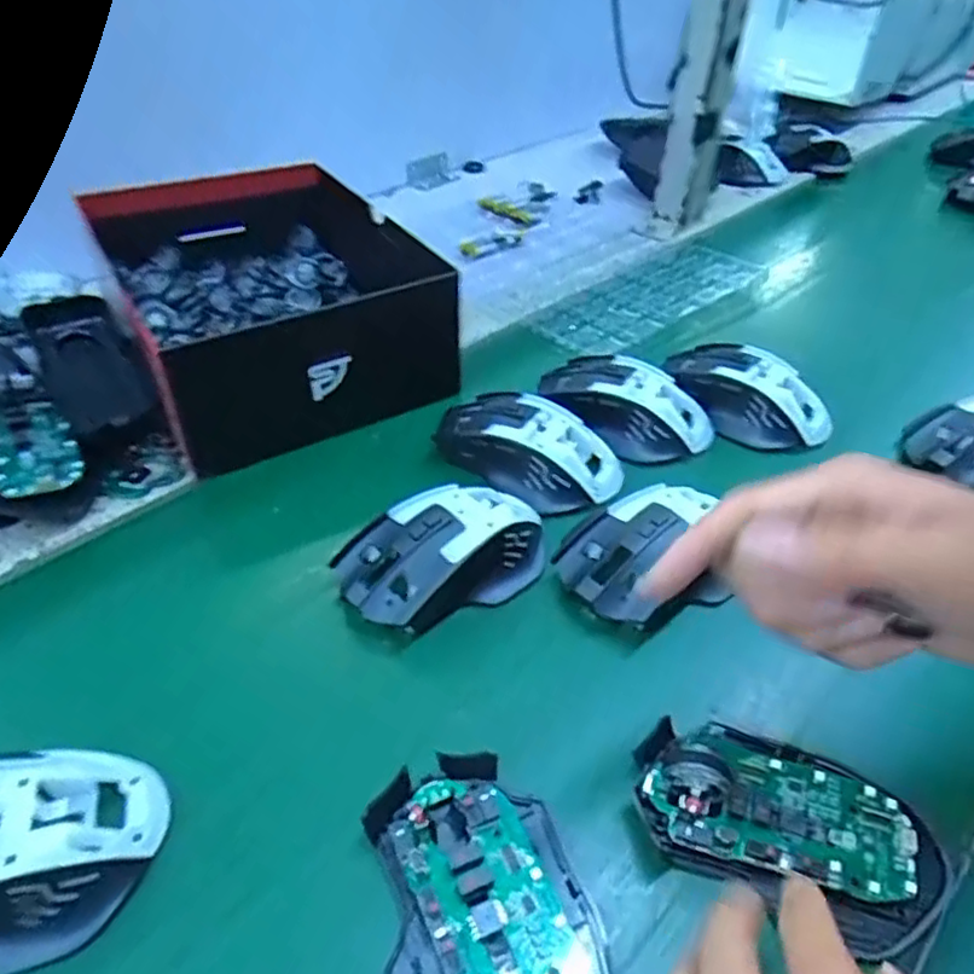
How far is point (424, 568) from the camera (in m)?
0.366
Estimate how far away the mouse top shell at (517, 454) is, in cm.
44.9
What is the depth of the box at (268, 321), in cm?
53.6
